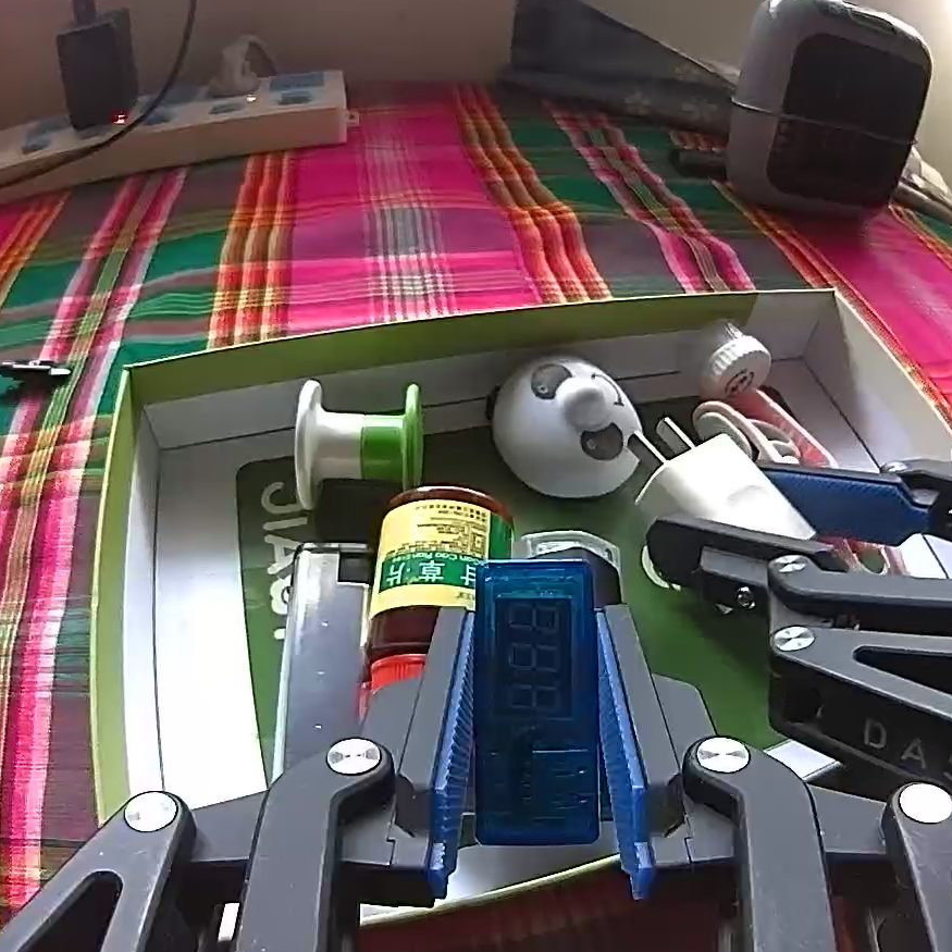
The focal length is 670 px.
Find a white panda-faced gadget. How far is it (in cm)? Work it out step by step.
Position in the image: (569, 429)
Endpoints: (491, 427), (640, 427)
Apparent size = 640 - 491 = 149 px
Physical size: about 4.3 cm
Depth = focal length * physical size / apparent size = 670 * 4.3 / 149 = 19.3 cm
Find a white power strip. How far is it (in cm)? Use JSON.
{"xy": [161, 135], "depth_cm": 30.5}
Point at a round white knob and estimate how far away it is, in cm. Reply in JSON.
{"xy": [732, 358], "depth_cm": 20.5}
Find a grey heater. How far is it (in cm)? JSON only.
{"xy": [830, 102], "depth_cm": 30.0}
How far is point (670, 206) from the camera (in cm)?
33.7
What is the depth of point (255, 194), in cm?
29.9
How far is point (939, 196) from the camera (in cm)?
41.6
